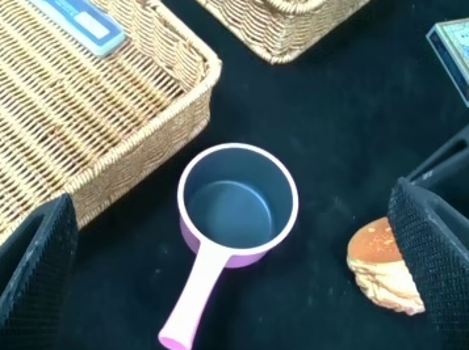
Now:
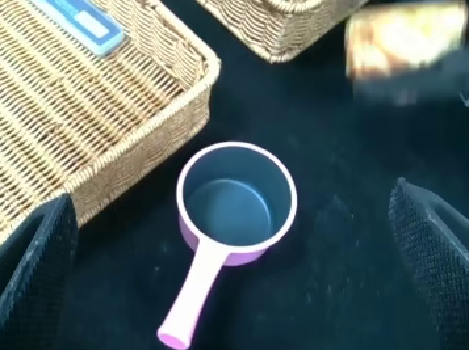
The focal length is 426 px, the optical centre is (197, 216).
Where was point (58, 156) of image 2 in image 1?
[58, 158]
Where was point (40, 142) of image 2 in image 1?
[40, 143]
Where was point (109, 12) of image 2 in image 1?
[110, 13]
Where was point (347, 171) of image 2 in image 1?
[348, 172]
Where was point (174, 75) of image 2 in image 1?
[174, 76]
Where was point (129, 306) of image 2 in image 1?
[130, 308]
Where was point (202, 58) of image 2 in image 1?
[203, 59]
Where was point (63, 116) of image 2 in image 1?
[63, 117]
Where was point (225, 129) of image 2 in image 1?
[226, 130]
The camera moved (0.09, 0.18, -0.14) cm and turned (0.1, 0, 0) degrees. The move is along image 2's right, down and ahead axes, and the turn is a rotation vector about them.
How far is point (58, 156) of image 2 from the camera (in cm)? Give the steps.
Same point in image 1: (58, 158)
Lens distortion: small
With the camera's turn undone = (58, 158) rotated by (-0.1, 0, 0) degrees = (58, 159)
Parallax in y = 159 − 156 = 3 px, too small to triangulate
Estimated depth ≈ 35.1 cm
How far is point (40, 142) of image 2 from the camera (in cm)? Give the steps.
Same point in image 1: (40, 143)
Lens distortion: small
With the camera's turn undone = (40, 143) rotated by (-0.1, 0, 0) degrees = (40, 144)
Parallax in y = 144 − 142 = 2 px, too small to triangulate
Estimated depth ≈ 35.5 cm
